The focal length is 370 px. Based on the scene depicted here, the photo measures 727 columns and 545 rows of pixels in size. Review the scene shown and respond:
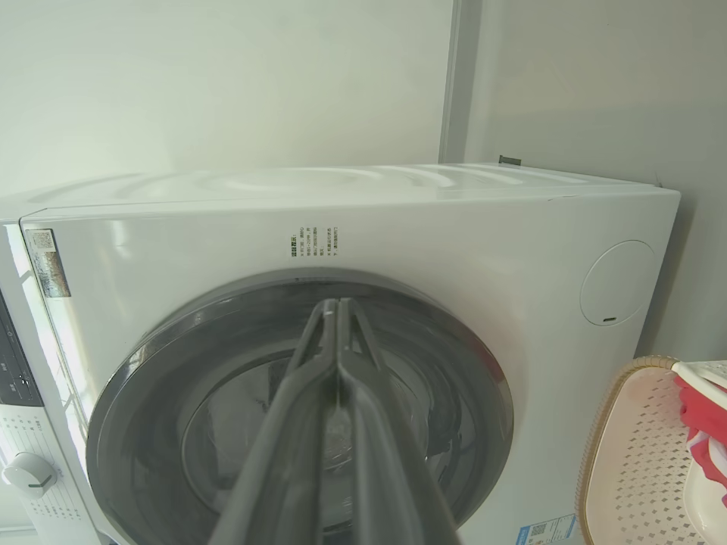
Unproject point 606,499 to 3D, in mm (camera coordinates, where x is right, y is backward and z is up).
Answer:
(305, -445, -285)

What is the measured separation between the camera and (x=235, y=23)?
2.715 feet

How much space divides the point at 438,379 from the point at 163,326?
0.308 meters

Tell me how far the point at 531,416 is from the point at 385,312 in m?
0.289

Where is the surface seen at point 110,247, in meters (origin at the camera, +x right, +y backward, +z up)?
(-0.243, -0.352, 0.024)

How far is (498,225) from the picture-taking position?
417 mm

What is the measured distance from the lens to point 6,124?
789 mm

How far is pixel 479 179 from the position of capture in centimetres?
55.1

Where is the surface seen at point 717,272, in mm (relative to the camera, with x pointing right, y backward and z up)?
(416, -436, 0)

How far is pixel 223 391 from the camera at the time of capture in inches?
16.82

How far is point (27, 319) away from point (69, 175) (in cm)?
62.2

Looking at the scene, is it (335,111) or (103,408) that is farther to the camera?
(335,111)

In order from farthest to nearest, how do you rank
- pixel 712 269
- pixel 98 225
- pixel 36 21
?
pixel 36 21 → pixel 712 269 → pixel 98 225

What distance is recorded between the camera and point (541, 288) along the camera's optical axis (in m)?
0.450

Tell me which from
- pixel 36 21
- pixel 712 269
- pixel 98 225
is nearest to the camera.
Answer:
pixel 98 225

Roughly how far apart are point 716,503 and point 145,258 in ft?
2.230

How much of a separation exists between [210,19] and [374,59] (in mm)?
367

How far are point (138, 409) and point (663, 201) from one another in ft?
2.118

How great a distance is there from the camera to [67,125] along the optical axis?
81.5 centimetres

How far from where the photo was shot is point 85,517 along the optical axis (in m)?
0.484

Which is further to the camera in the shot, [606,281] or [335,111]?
[335,111]

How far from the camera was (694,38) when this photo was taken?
461 mm
